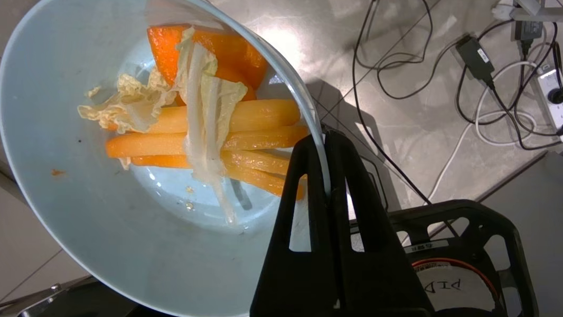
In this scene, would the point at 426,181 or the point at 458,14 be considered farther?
the point at 426,181

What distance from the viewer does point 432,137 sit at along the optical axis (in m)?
1.00

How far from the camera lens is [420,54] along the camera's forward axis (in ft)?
3.00

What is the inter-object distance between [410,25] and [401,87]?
168mm

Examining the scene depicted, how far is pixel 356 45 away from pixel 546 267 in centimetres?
70.9

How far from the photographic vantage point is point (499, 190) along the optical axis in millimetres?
990

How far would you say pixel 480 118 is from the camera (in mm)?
954

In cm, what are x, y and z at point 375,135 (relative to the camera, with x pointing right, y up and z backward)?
(28.6, 7.0, -102.0)

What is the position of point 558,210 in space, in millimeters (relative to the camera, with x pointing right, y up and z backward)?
(685, -127, -804)

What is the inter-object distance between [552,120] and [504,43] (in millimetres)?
262

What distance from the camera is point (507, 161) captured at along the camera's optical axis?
1.00m

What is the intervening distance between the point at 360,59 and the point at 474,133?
403 millimetres

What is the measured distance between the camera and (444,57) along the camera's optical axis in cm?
90.6

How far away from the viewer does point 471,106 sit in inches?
37.26

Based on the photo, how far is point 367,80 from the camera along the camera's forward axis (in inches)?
37.87

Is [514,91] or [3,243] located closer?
[514,91]

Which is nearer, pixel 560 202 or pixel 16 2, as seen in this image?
pixel 560 202

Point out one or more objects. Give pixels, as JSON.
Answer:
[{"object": "dish", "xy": [88, 220]}]
